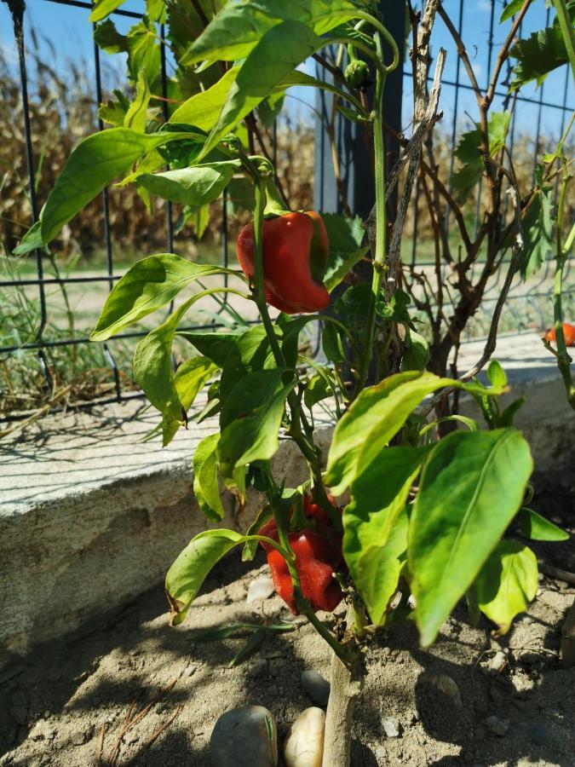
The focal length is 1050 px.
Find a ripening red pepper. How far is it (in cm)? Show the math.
Pixel: (307, 561)
Edges: (305, 496), (313, 609)
Apparent size = √((313 − 305)² + (609 − 496)²) = 113 px
Physical size ≈ 8.2 cm
Distance from the camera = focal length × physical size / apparent size = 1050 × 8.2 / 113 = 76.2 cm
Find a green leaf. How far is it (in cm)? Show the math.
Pixel: (462, 516)
Edges: (421, 642), (496, 430)
Apparent size = √((496 − 421)² + (642 − 430)²) = 225 px
Physical size ≈ 11.1 cm
Distance from the camera = focal length × physical size / apparent size = 1050 × 11.1 / 225 = 51.8 cm
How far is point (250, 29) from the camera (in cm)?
55.3
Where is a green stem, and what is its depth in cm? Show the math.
Pixel: (378, 222)
Edges: (358, 390), (378, 35)
Apparent size = √((378 − 358)² + (390 − 35)²) = 356 px
Physical size ≈ 22.5 cm
Distance from the camera = focal length × physical size / apparent size = 1050 × 22.5 / 356 = 66.4 cm
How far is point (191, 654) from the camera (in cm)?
100.5
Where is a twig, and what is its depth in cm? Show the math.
Pixel: (413, 165)
Edges: (388, 281), (442, 48)
Apparent size = √((442 − 388)² + (281 − 48)²) = 239 px
Physical size ≈ 16.3 cm
Distance from the camera = focal length × physical size / apparent size = 1050 × 16.3 / 239 = 71.6 cm
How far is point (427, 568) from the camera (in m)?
0.512
